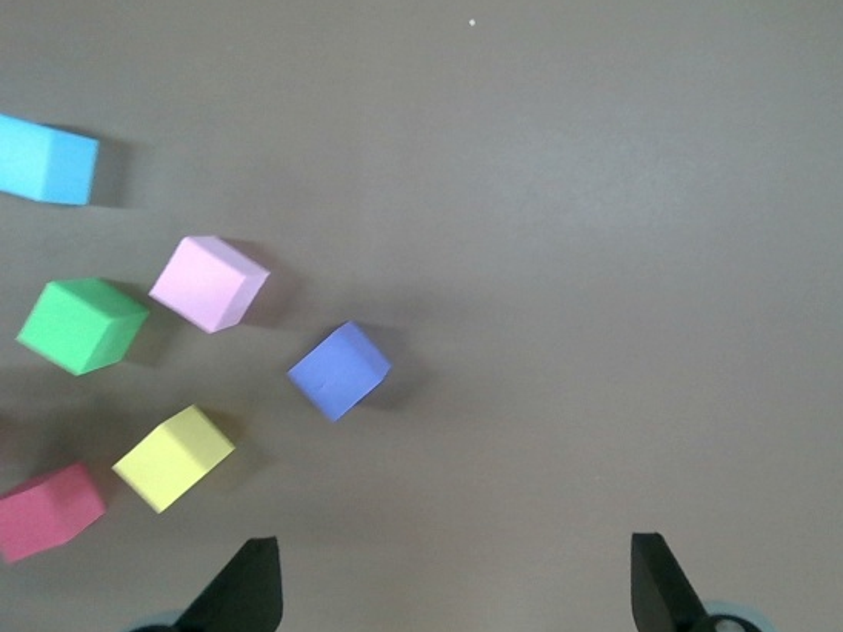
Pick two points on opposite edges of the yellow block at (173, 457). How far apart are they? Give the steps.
Real span ≈ 5.9 cm
Opposite edges: (151, 432), (195, 482)
Span in the image = √((195 - 151)² + (482 - 432)²) = 67 px
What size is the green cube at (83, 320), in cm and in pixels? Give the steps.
Real span ≈ 8.6 cm
Opposite edges: (58, 365), (106, 283)
Span in the image = √((106 - 58)² + (365 - 283)²) = 95 px
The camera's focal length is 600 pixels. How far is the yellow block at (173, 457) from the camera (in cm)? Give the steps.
Depth = focal length × real span / span in the image = 600 × 5.9 / 67 = 52.8 cm
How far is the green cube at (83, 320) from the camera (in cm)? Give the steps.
Depth = focal length × real span / span in the image = 600 × 8.6 / 95 = 54.3 cm
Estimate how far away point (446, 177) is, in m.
0.556
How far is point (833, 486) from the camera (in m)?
0.613
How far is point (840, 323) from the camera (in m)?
0.585
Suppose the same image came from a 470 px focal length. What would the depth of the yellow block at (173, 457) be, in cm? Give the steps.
Depth = focal length × real span / span in the image = 470 × 5.9 / 67 = 41.4 cm
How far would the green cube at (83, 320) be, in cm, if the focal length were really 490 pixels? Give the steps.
Depth = focal length × real span / span in the image = 490 × 8.6 / 95 = 44.4 cm
